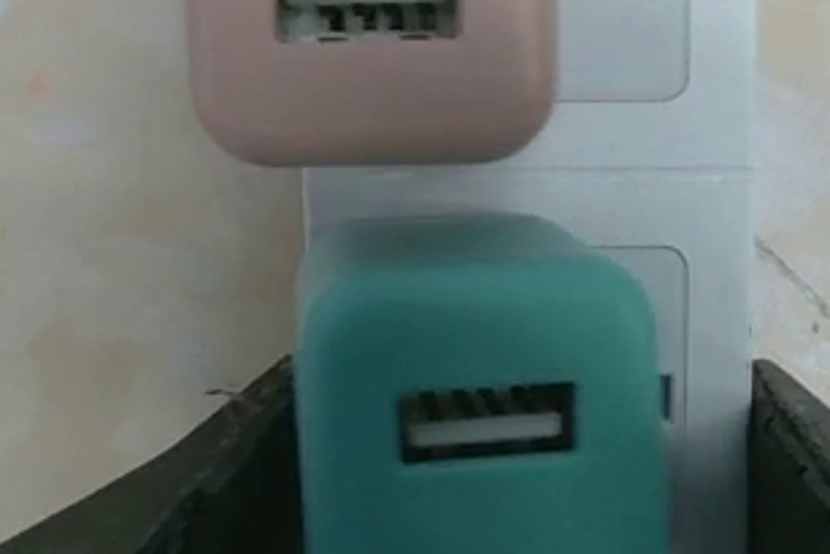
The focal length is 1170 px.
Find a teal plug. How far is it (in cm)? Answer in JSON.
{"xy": [471, 355], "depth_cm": 8.7}
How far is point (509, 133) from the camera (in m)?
0.083
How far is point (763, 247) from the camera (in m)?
0.156
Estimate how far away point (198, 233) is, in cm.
15.8
